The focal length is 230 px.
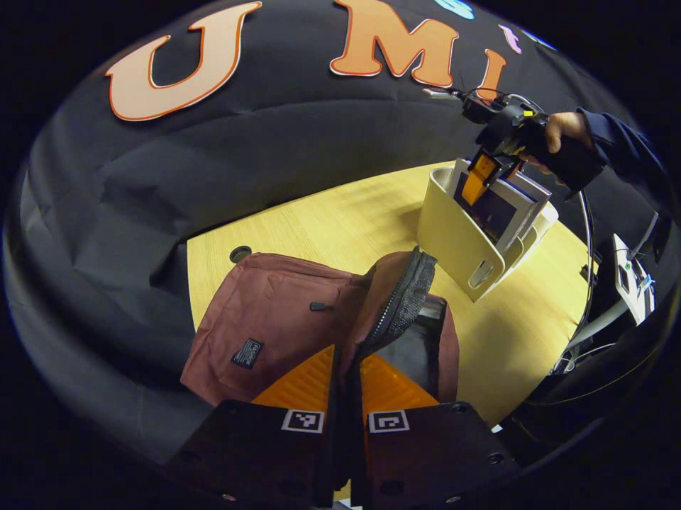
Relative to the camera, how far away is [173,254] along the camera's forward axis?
501 mm

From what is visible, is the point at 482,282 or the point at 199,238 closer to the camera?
the point at 482,282

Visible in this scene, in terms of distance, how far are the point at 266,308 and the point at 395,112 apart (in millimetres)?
611

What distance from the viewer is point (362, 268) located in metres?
0.48

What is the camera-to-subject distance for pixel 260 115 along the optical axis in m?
0.36

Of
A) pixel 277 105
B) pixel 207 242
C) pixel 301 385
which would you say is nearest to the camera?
pixel 301 385

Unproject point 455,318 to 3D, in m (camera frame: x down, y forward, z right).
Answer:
(0.140, 0.389, 0.227)

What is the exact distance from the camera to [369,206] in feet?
2.07

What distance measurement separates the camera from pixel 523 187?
0.31 m

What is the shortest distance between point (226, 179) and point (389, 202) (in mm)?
450

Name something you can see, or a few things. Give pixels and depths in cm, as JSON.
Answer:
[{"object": "cream bookshelf", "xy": [454, 231], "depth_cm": 39.7}, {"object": "maroon schoolbag", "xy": [271, 319], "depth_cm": 31.3}]

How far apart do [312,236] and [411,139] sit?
0.47 metres

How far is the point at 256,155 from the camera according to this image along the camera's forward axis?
44.1 centimetres

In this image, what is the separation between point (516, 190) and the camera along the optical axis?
26.6 centimetres

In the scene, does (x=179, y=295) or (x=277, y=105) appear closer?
(x=277, y=105)

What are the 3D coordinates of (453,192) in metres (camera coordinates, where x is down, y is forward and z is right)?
(-0.146, 0.406, 0.230)

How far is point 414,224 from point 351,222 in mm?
169

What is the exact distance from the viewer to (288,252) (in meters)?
0.52
